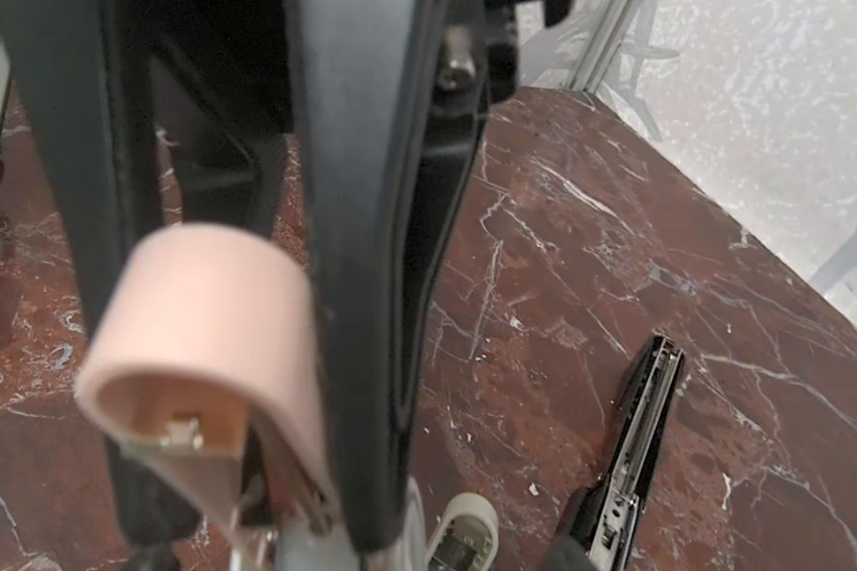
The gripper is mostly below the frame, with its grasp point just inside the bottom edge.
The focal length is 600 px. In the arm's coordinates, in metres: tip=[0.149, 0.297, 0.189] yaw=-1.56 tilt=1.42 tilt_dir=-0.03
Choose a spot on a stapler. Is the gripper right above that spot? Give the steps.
Stapler: pixel (202, 330)
Where the gripper would land: (344, 563)
Offset right in the picture ≈ -0.026 m
Offset up in the picture ≈ -0.008 m (measured in the arm's xy plane; from this camera angle, the point appears above the landing spot)
Picture right, in the arm's axes = (cos(yaw), sin(yaw)) = (cos(-1.56), sin(-1.56)) = (0.011, -1.000)
Picture up, in the arm's axes = (-sin(yaw), cos(yaw)) = (1.000, 0.011)
Move = offset right × picture right + offset up × picture up = -0.026 × (0.011, -1.000) + (-0.008) × (1.000, 0.011) = (-0.008, 0.026) m
New position = tip + move = (0.149, 0.297) + (-0.008, 0.026) = (0.141, 0.323) m
Length of the move = √((-0.008)² + 0.026²) = 0.027 m
Lined up (within 0.02 m)? 0.027 ≥ 0.02, so no
